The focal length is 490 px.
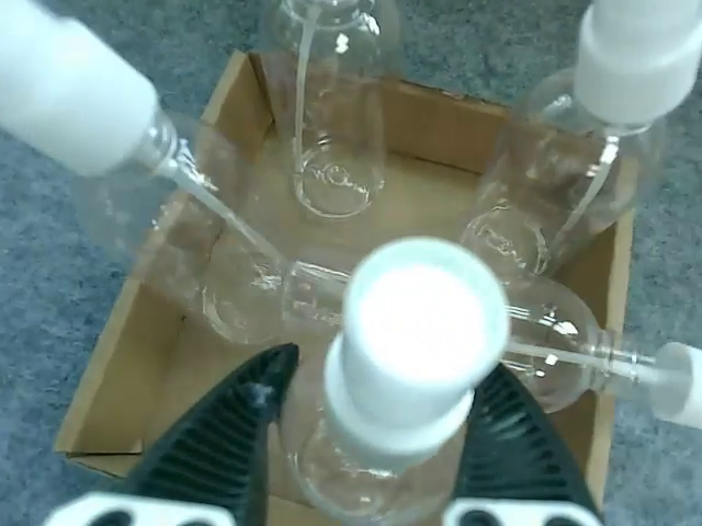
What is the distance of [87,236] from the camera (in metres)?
0.20

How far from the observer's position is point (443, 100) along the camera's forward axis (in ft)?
0.61

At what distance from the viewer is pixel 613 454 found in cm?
18.1

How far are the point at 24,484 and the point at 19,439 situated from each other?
1.6cm

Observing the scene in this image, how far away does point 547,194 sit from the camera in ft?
0.43

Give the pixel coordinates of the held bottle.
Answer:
[411, 351]

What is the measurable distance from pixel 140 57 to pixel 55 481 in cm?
18.3

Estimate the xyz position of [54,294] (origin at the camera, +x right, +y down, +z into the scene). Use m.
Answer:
(-0.121, 0.012, 0.194)

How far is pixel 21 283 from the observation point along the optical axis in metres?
0.20

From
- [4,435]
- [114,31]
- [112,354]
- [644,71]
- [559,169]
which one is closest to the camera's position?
[644,71]

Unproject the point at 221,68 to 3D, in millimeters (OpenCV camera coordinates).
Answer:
(-67, -92, 233)

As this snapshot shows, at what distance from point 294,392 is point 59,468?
0.12 m

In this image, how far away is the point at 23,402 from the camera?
0.589 feet

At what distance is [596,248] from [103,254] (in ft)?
0.61

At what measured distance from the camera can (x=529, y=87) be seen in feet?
0.78

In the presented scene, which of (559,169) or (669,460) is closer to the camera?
(559,169)

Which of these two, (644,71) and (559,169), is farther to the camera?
(559,169)

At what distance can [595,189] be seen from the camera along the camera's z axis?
4.85 inches
